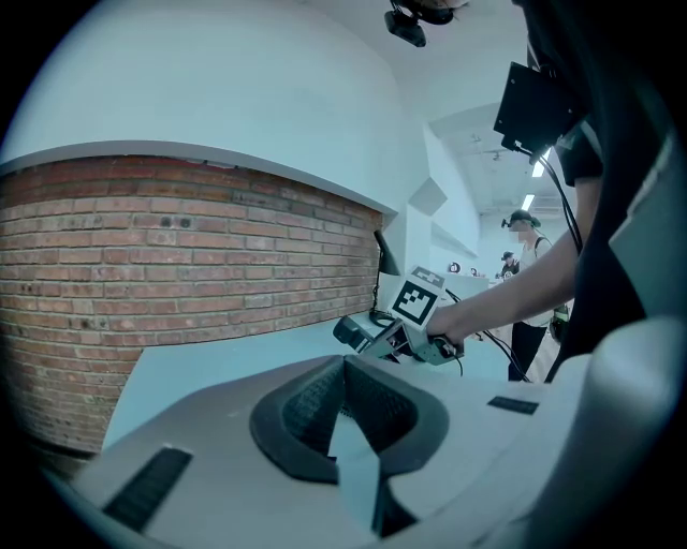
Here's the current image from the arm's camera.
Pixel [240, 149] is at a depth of 0.39m.
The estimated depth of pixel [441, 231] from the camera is 1.64m.
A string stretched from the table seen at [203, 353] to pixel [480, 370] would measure 0.92m.
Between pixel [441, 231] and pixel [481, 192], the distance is 3.41m.
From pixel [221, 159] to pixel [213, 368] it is 0.66m.
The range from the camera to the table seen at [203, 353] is 0.41m.
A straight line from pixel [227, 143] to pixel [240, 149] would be 0.05m long.
